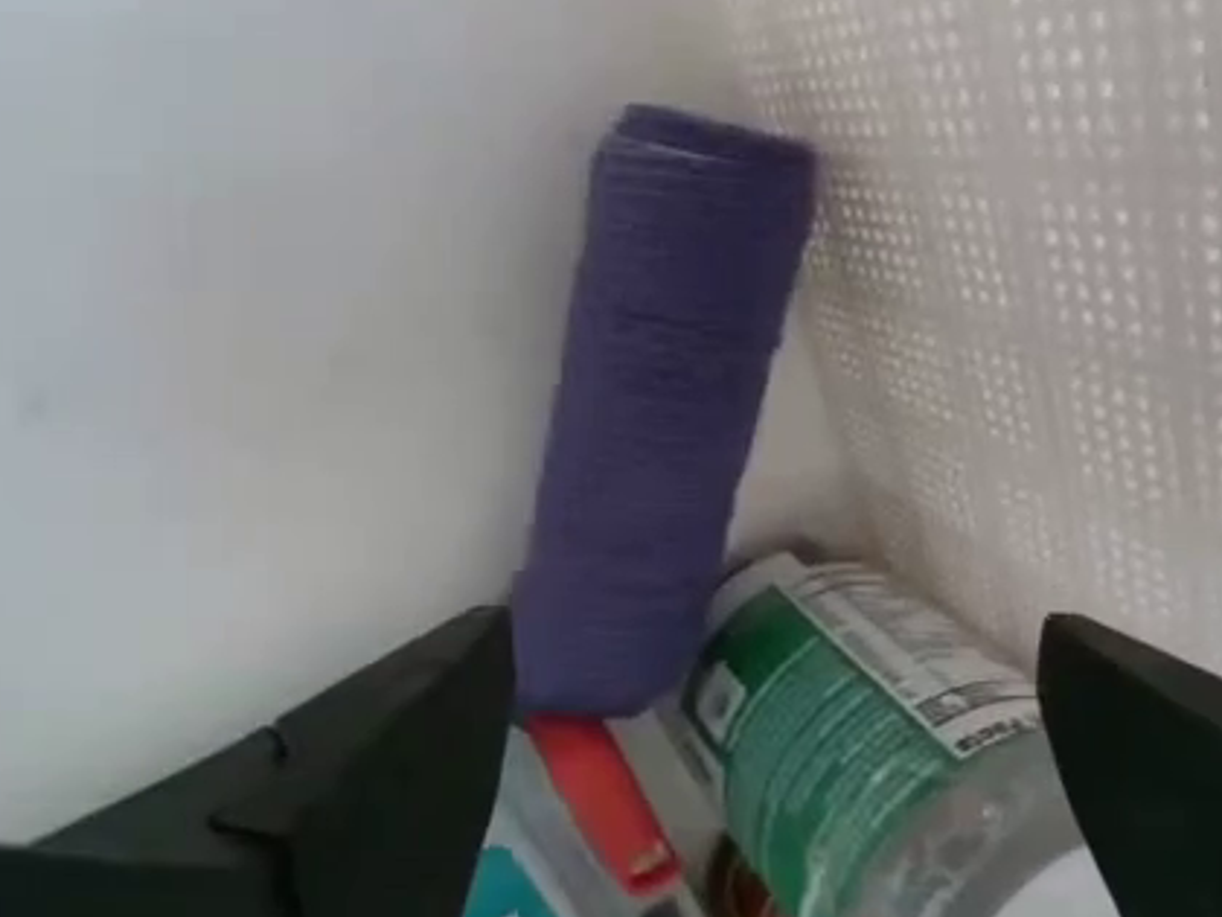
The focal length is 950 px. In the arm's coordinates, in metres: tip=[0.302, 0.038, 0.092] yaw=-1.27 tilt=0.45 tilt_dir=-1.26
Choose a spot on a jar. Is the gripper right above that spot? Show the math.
Jar: at (888, 752)
Going straight down, the gripper lands at: (609, 500)
Offset right in the image ≈ 0.037 m
Offset up in the image ≈ -0.042 m
Image right, in the arm's axes = (cos(yaw), sin(yaw)) = (cos(-1.27), sin(-1.27)) = (0.296, -0.955)
Image up, in the arm's axes = (-sin(yaw), cos(yaw)) = (0.955, 0.296)
Move = offset right × image right + offset up × image up = 0.037 × (0.296, -0.955) + (-0.042) × (0.955, 0.296) = (-0.029, -0.048) m
Goal = tip + move = (0.302, 0.038) + (-0.029, -0.048) = (0.273, -0.010) m
Length of the move = √((-0.029)² + (-0.048)²) = 0.056 m
Lined up (within 0.02 m)? 0.056 ≥ 0.02, so no
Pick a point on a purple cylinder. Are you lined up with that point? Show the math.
Purple cylinder: at (647, 403)
Going straight down, the gripper lands at: (609, 500)
Offset right in the image ≈ 0.007 m
Offset up in the image ≈ 0.017 m
Image right, in the arm's axes = (cos(yaw), sin(yaw)) = (cos(-1.27), sin(-1.27)) = (0.296, -0.955)
Image up, in the arm's axes = (-sin(yaw), cos(yaw)) = (0.955, 0.296)
Move = offset right × image right + offset up × image up = 0.007 × (0.296, -0.955) + 0.017 × (0.955, 0.296) = (0.018, -0.002) m
Goal = tip + move = (0.302, 0.038) + (0.018, -0.002) = (0.320, 0.036) m
Length of the move = √(0.018² + (-0.002)²) = 0.018 m
Lined up (within 0.02 m)? 0.018 < 0.02, so yes
